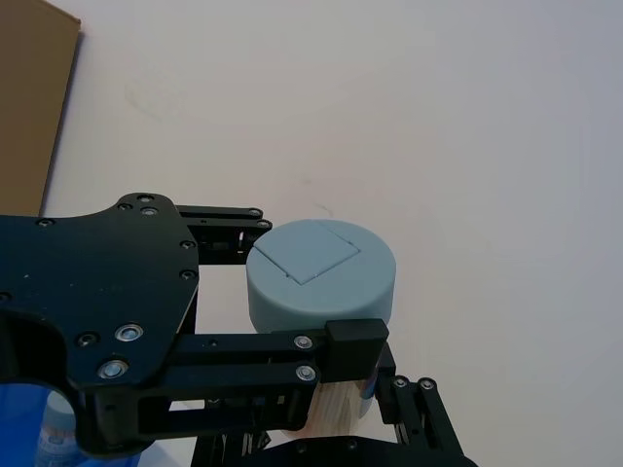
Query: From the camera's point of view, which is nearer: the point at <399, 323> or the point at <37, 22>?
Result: point at <399, 323>
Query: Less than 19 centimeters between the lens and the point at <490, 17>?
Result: no
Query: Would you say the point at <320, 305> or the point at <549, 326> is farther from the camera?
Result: point at <549, 326>
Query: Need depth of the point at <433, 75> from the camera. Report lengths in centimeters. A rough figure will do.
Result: 40
